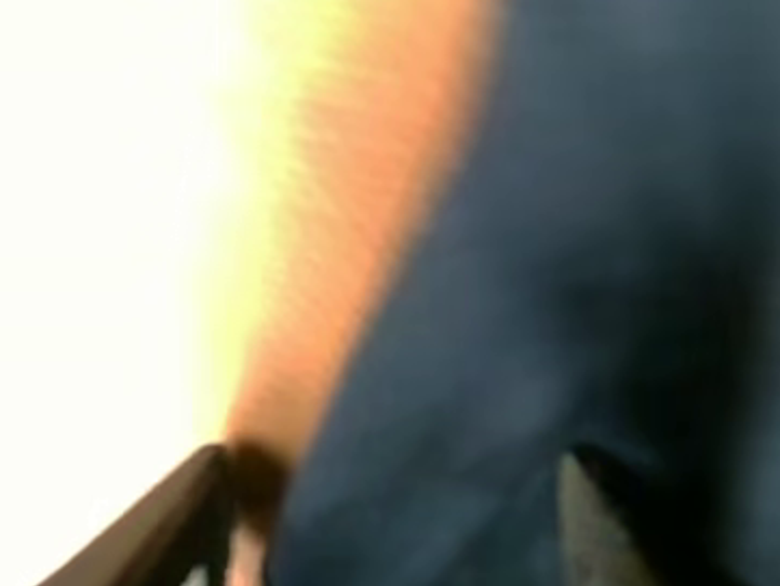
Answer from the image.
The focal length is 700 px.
jaw tips to the blue cloth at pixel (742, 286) forward along the approach axis ... 1.8 centimetres
lateral and vertical gripper move to the blue cloth ... 5.1 centimetres to the right and 2.0 centimetres up
